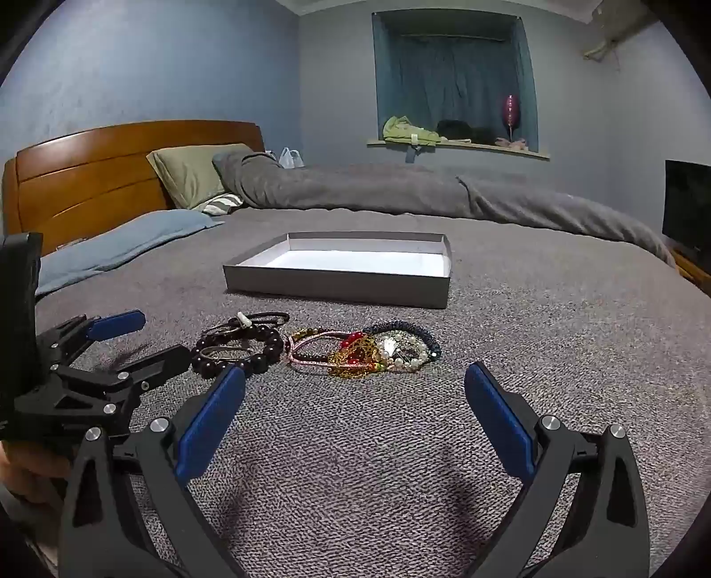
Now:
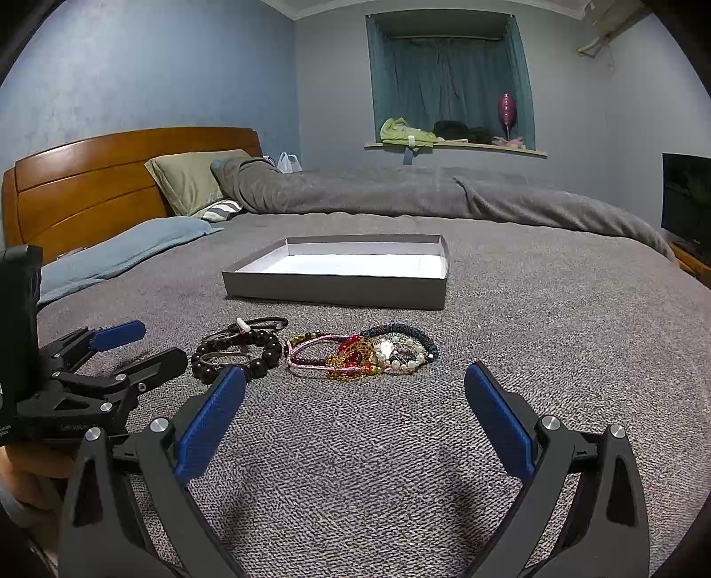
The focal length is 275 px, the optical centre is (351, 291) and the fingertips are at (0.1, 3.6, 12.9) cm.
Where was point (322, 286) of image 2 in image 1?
[324, 281]
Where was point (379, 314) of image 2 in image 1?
[381, 311]
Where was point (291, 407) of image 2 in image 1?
[293, 404]
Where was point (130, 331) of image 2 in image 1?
[129, 322]
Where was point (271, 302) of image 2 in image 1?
[272, 297]
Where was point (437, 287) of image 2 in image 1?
[439, 286]
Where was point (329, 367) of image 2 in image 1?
[332, 363]
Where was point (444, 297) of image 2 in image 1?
[447, 295]
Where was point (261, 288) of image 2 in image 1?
[262, 283]
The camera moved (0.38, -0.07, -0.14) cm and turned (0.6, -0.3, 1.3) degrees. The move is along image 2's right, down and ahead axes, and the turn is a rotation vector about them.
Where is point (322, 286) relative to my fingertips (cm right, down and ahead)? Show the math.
Match in image 1: (324, 281)
Lens distortion: small
Corrected for the turn = (324, 281) rotated by (-0.6, 0.3, -1.3) degrees = (325, 284)
Parallax in x = 325 − 322 = 3 px, too small to triangulate
Estimated depth ≈ 30.8 cm
Right of the camera = (x − centre x) × depth / focal length = (322 − 351) × 30.8 / 275 = -3.2 cm
Down from the camera = (y − centre y) × depth / focal length = (286 − 291) × 30.8 / 275 = -0.6 cm
Offset = (right, down, depth) − fingertips = (-3.2, -0.6, 30.8) − (0.1, 3.6, 12.9) = (-3.3, -4.2, 17.9) cm
Between the fingers? no
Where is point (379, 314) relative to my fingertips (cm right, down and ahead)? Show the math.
Match in image 1: (381, 311)
Lens distortion: small
Corrected for the turn = (381, 311) rotated by (-0.6, 0.3, -1.3) degrees = (383, 313)
Parallax in x = 383 − 379 = 4 px, too small to triangulate
Estimated depth ≈ 28.3 cm
Right of the camera = (x − centre x) × depth / focal length = (379 − 351) × 28.3 / 275 = 2.9 cm
Down from the camera = (y − centre y) × depth / focal length = (314 − 291) × 28.3 / 275 = 2.4 cm
Offset = (right, down, depth) − fingertips = (2.9, 2.4, 28.3) − (0.1, 3.6, 12.9) = (2.8, -1.2, 15.4) cm
Between the fingers? no
